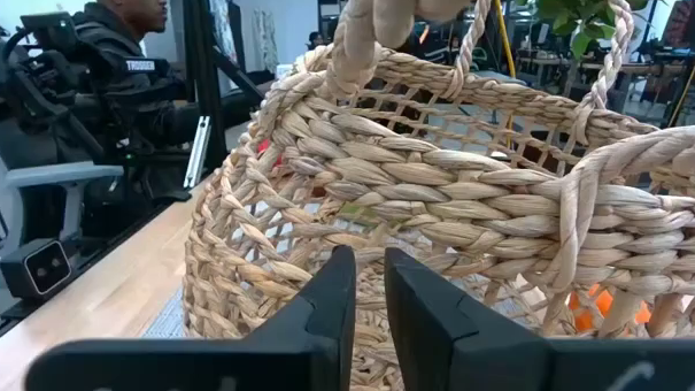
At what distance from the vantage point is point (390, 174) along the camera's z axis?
5.61 inches

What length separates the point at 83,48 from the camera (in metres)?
0.701

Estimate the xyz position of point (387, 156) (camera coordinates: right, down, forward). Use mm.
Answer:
(15, -15, 143)

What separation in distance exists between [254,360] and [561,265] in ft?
0.402

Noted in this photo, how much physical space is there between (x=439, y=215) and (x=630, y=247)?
0.215ft

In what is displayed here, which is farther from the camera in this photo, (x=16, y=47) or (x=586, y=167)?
(x=16, y=47)

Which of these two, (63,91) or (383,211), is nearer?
(383,211)

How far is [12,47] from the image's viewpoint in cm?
61.3

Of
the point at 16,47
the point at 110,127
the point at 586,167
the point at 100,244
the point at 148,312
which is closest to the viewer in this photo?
the point at 586,167

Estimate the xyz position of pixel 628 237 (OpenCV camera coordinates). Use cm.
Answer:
(9.8, 1.5, 13.1)

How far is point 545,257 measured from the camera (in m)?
0.132

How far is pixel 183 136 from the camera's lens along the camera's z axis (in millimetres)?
849

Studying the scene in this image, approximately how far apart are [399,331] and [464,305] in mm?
25

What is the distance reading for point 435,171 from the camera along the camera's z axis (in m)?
0.138

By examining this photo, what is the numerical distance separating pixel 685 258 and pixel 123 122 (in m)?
0.925

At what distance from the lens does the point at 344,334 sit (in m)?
0.065

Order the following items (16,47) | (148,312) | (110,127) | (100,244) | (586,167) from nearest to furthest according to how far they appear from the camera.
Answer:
(586,167), (148,312), (100,244), (16,47), (110,127)

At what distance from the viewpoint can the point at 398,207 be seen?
0.140 metres

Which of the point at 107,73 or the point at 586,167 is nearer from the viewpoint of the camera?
the point at 586,167

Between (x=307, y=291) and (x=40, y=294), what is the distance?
0.429m

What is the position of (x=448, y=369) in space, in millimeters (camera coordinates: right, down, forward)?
(17, 29, 62)

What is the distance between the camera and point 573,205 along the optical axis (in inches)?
4.86

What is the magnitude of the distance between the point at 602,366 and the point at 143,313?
1.312ft
